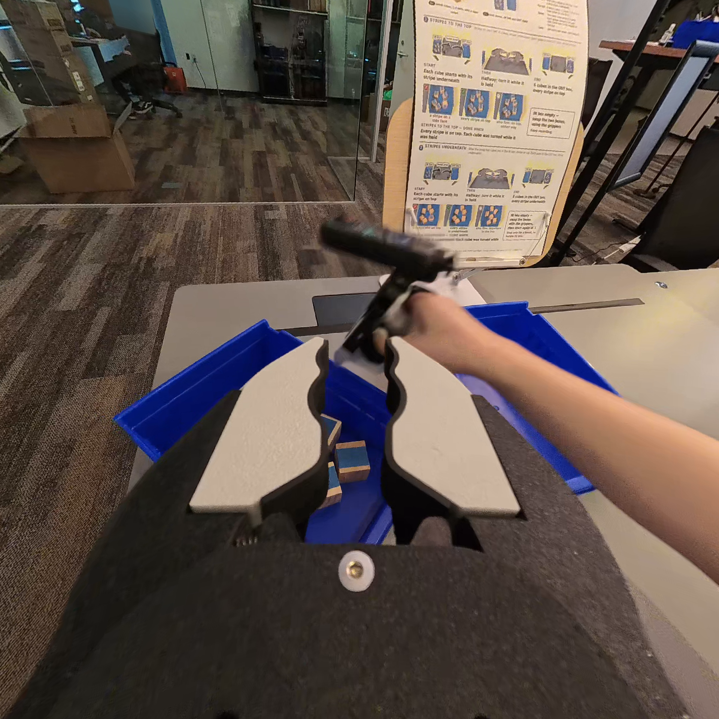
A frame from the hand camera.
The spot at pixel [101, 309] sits 1.6m from the camera.
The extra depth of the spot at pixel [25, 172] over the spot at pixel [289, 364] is 2.5m.
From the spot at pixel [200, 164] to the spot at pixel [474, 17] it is 3.6m.
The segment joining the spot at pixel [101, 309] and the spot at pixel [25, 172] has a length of 2.3m.
